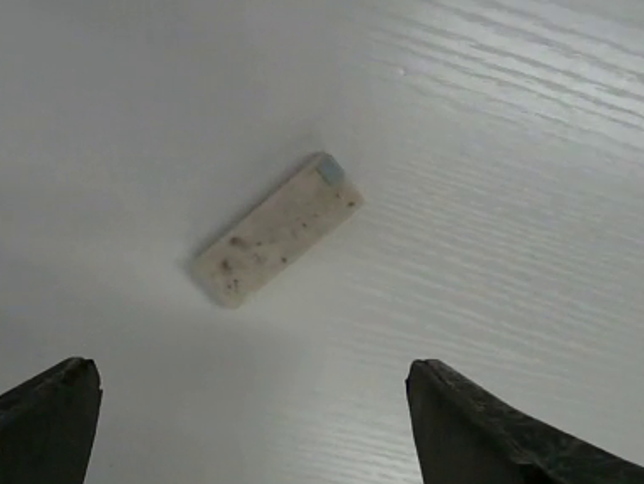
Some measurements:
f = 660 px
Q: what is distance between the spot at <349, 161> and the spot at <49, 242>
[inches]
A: 3.8 in
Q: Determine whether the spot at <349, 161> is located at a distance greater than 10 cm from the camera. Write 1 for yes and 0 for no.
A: 1
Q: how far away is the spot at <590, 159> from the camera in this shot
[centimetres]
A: 21.6 cm
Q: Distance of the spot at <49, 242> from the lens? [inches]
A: 8.0 in
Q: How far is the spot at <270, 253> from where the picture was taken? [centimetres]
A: 20.2 cm
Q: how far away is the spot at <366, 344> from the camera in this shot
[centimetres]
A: 21.7 cm
